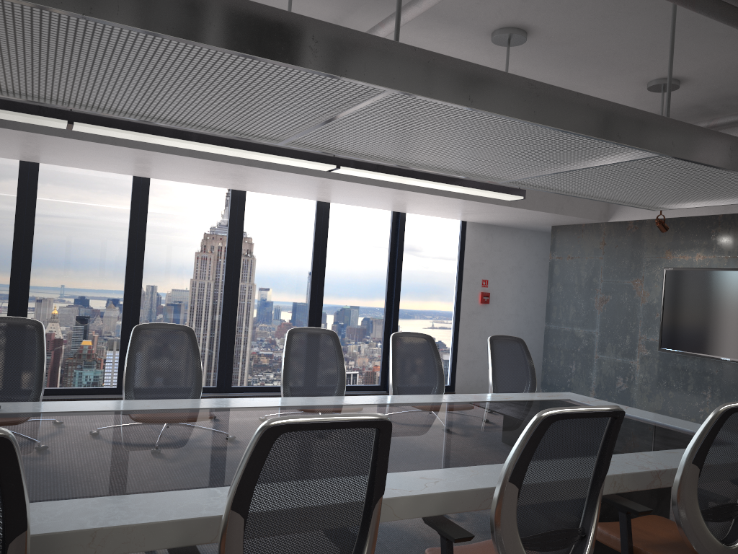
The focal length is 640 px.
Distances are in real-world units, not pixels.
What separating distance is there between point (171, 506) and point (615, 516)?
2768 millimetres

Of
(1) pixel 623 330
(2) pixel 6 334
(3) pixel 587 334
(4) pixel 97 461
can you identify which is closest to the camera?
(4) pixel 97 461

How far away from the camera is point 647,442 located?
3.58m

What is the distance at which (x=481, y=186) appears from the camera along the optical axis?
594 cm

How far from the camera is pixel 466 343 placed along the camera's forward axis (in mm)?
9495

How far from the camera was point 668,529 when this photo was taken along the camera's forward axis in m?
3.03

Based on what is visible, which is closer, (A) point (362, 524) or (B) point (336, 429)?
(B) point (336, 429)

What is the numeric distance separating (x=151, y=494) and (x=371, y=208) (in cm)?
689

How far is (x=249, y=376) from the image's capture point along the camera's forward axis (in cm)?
805

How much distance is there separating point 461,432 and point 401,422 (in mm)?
356

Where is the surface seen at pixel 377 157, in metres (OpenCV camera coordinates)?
(0.05, -0.75, 4.02)

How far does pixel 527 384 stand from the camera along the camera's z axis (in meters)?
5.41

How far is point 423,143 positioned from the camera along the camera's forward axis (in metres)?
3.53

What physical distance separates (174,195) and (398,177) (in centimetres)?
329

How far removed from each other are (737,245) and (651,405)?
205 centimetres

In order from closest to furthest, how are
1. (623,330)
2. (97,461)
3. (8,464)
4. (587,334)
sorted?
(8,464), (97,461), (623,330), (587,334)

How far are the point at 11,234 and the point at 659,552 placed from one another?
6.69 meters

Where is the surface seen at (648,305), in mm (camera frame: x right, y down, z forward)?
(3304, 337, 7561)

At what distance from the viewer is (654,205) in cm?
510

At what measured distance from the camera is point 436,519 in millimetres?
2428

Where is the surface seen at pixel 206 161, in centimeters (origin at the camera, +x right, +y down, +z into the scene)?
(-150, -106, 588)

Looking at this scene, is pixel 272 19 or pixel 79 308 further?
pixel 79 308
